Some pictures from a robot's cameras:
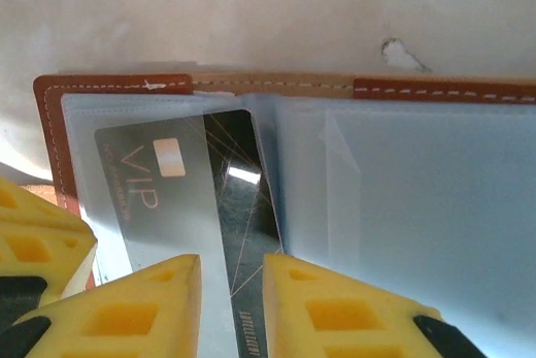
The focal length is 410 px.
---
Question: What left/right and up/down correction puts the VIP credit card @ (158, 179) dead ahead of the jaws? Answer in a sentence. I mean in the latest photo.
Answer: Lining the jaws up with the VIP credit card @ (158, 179) requires a translation of 2 cm left and 0 cm up.

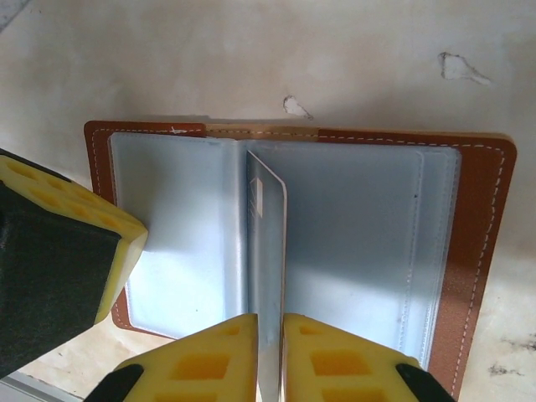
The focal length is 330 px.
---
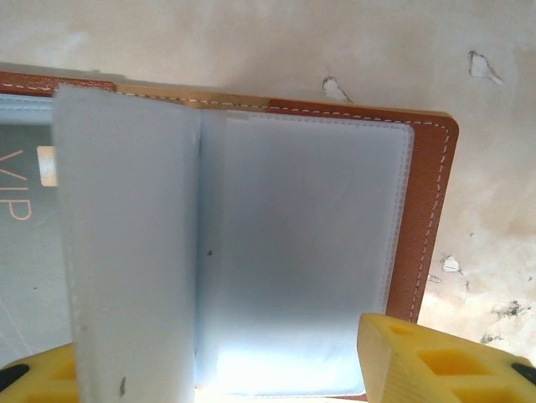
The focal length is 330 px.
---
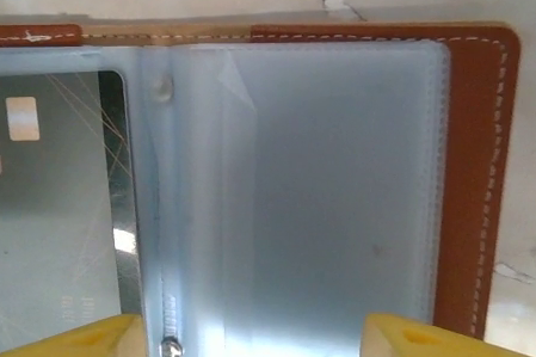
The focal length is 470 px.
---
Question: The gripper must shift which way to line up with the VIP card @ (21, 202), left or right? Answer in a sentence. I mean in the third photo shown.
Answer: Relative to the gripper, the VIP card @ (21, 202) is on the left.

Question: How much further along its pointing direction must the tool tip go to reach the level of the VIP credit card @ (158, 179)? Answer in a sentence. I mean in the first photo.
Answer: The along-axis distance from the fingertips to the VIP credit card @ (158, 179) works out to 3 cm.

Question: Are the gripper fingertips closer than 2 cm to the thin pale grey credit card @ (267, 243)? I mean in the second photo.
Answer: no

